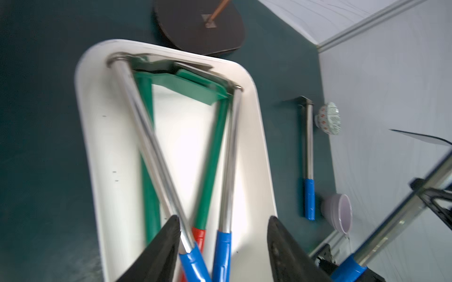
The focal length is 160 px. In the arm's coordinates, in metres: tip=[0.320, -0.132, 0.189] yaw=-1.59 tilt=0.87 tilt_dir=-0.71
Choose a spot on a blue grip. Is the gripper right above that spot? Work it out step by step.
Blue grip: at (195, 269)
Where the gripper would land: (163, 195)
Error right in the image ≈ 0.043 m
Error up in the image ≈ -0.088 m
Image right, in the arm's axes = (cos(yaw), sin(yaw)) = (cos(-1.59), sin(-1.59)) = (-0.019, -1.000)
Image up, in the arm's axes = (-sin(yaw), cos(yaw)) = (1.000, -0.019)
Move = error right · image right + error up · image up = 0.043 · (-0.019, -1.000) + (-0.088) · (1.000, -0.019) = (-0.089, -0.041) m
New position = tip + move = (0.320, -0.132) + (-0.089, -0.041) = (0.231, -0.173) m
Length of the move = √((-0.089)² + (-0.041)²) = 0.098 m
Lined up (within 0.02 m)? 0.098 ≥ 0.02, so no
